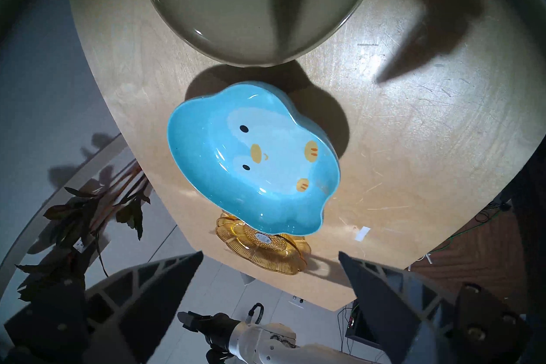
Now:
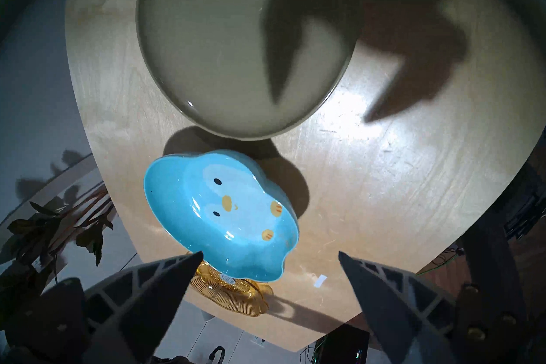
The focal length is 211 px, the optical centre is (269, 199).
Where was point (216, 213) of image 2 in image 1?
[246, 167]
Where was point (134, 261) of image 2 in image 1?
[174, 234]
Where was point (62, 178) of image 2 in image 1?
[95, 161]
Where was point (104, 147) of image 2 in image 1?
[125, 113]
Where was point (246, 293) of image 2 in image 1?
[283, 252]
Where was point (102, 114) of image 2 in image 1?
[118, 76]
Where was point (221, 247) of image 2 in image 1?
[255, 203]
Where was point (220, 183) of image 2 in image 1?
[247, 130]
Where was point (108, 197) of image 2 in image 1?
[142, 173]
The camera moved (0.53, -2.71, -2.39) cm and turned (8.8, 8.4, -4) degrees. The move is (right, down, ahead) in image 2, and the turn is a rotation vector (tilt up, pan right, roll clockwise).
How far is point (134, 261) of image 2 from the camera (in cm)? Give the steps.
Match in image 1: (174, 234)
Lens distortion: too large to triangulate
Estimated depth ≈ 216.8 cm
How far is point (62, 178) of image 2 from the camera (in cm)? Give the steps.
Match in image 1: (95, 161)
Lens distortion: too large to triangulate
Estimated depth ≈ 116.0 cm
